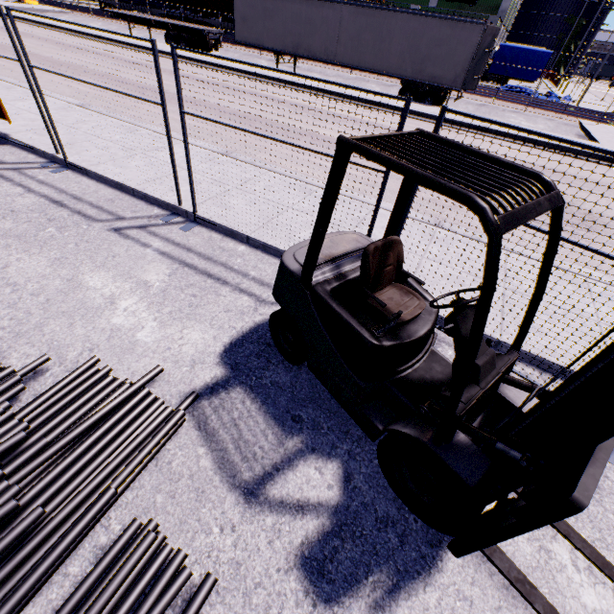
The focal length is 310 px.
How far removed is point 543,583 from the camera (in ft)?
7.15

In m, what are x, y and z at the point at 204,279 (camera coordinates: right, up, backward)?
(-1.37, 0.37, -4.11)

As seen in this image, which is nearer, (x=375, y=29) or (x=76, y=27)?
(x=375, y=29)

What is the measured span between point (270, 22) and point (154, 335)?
23865mm

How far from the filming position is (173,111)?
10.3 metres

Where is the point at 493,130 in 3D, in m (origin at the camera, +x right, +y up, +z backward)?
(8.30, 7.83, -13.66)

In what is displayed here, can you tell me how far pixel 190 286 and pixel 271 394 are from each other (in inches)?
74.6

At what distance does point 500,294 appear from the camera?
4.46 metres

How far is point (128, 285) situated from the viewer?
385cm

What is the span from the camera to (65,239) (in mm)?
4367

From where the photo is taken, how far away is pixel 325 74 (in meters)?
23.6

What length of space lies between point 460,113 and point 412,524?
3405 mm

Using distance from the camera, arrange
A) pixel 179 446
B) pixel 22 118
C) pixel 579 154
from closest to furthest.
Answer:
pixel 179 446, pixel 22 118, pixel 579 154

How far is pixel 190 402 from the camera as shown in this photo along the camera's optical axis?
8.91 ft

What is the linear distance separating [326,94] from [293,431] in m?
18.0

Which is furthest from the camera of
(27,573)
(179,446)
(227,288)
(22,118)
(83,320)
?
(22,118)

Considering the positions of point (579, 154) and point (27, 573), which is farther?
point (579, 154)

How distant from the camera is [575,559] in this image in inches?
90.9

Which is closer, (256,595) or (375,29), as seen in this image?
(256,595)

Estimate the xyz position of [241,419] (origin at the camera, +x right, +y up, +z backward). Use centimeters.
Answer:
(-59, -102, -278)

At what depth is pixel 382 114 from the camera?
1430 centimetres

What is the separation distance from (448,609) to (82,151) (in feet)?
28.7

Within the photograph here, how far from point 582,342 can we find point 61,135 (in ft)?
33.9
